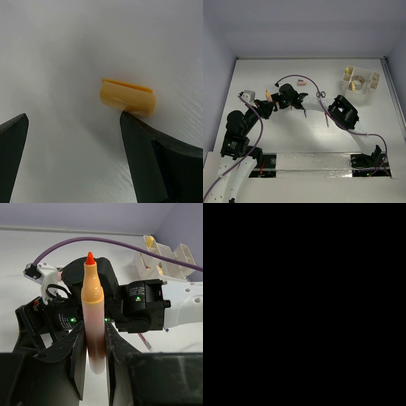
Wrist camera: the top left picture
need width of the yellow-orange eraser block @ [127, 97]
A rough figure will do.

2 centimetres

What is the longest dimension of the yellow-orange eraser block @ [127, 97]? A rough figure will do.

4 centimetres

